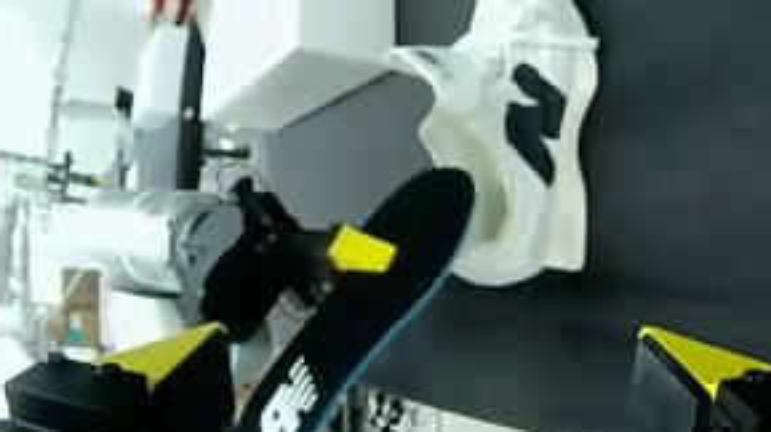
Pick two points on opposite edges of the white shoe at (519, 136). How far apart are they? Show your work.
Actual size ≈ 24.5 cm
Edge pixels: (476, 3), (561, 267)
Size in pixels = √((561 - 476)² + (267 - 3)²) = 277 px
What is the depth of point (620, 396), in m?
0.402
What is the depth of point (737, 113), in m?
0.362
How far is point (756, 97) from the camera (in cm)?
35.1
